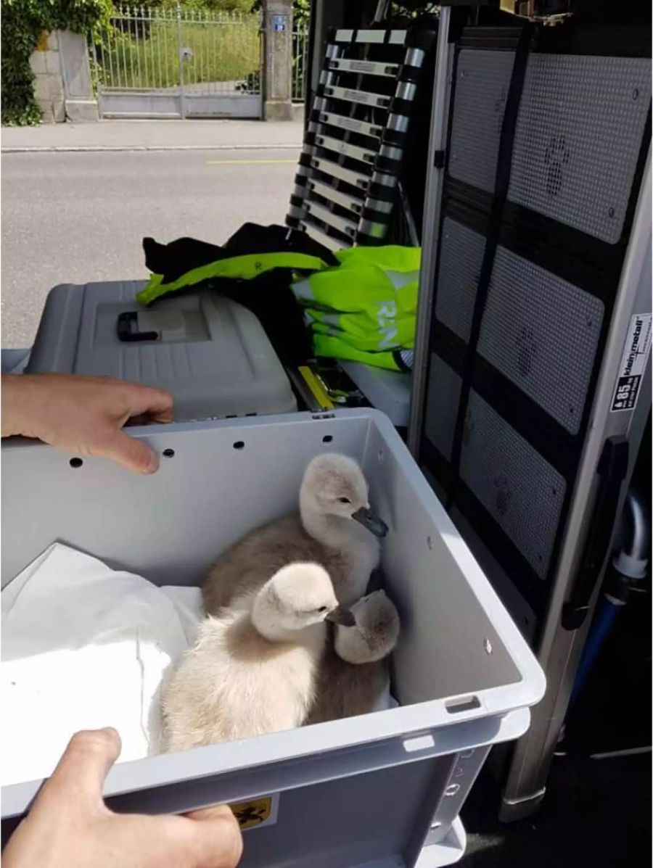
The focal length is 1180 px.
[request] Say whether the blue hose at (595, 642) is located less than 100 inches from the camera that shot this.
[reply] Yep
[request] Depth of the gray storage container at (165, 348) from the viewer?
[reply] 217.6 centimeters
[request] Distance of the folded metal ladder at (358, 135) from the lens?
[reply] 311.0 centimeters
